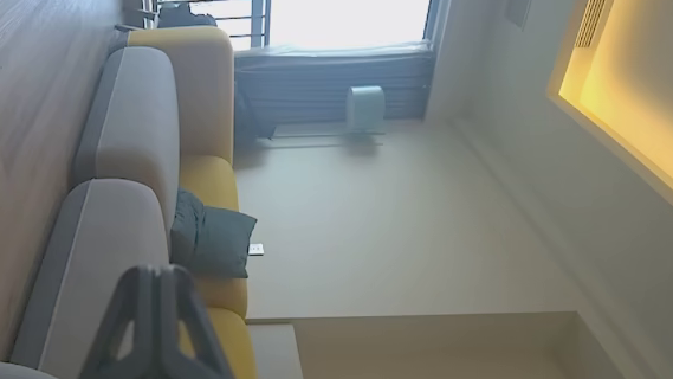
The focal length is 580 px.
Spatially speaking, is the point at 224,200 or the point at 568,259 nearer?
the point at 224,200

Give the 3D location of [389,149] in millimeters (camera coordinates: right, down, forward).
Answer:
(304, -242, 3832)

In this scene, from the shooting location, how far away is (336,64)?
3.90 metres

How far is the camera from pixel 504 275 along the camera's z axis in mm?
2974

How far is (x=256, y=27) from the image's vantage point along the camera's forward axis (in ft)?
12.59

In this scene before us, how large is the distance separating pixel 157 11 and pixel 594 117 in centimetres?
241.6

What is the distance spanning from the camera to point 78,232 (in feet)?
4.87

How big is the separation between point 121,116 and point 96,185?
44.0 centimetres

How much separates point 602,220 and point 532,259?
33.8cm

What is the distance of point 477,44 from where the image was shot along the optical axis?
13.287 ft

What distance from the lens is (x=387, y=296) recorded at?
2734mm

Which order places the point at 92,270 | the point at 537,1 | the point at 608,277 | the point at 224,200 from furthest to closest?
the point at 537,1
the point at 608,277
the point at 224,200
the point at 92,270

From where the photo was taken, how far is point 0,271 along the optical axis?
1.21 metres

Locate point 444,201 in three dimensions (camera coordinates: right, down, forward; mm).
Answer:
(550, 71, 3406)

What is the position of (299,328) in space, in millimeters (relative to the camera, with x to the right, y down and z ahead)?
(-160, 608, 2575)

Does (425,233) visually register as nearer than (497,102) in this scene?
Yes

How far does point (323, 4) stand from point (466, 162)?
132.7 centimetres

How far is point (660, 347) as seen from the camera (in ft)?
8.80

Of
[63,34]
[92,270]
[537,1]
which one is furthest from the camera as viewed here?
[537,1]

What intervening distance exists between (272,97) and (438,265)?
159.0cm

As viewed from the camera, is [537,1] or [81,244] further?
[537,1]

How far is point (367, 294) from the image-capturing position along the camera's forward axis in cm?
272.6

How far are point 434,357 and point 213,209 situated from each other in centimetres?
124.5
